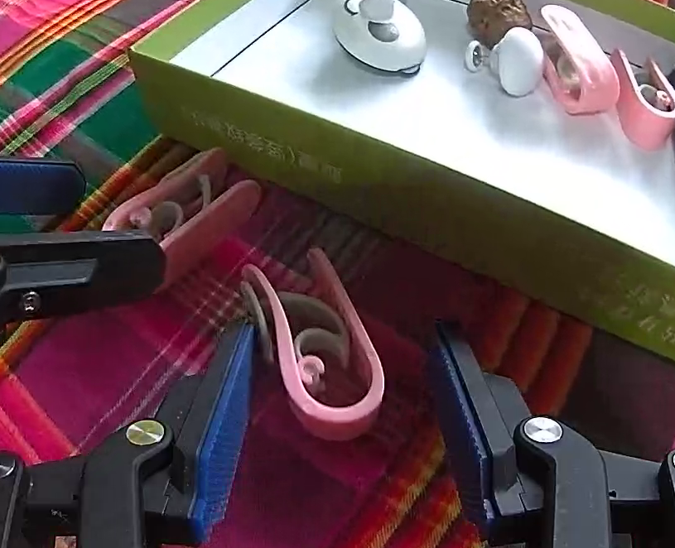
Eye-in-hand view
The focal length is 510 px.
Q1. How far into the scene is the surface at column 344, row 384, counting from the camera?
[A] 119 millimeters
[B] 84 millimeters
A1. [A]

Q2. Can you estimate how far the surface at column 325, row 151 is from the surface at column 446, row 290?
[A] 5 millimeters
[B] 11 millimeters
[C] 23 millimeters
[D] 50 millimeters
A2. [D]

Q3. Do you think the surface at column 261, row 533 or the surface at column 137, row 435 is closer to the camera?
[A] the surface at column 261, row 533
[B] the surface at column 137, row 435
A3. [B]

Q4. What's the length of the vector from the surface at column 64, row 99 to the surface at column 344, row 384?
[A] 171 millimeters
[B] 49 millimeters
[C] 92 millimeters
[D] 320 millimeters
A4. [A]

